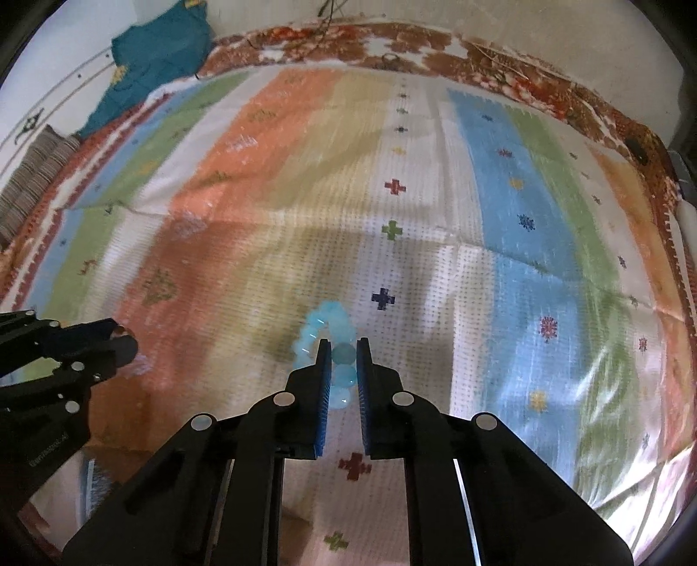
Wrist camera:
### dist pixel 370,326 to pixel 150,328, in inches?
Best guess: 7.0 inches.

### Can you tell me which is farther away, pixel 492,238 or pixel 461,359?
Pixel 492,238, by depth.

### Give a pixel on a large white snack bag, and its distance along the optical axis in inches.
I can't tell, because I don't see any large white snack bag.

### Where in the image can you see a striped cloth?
501,173

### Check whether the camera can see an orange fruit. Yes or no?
No.

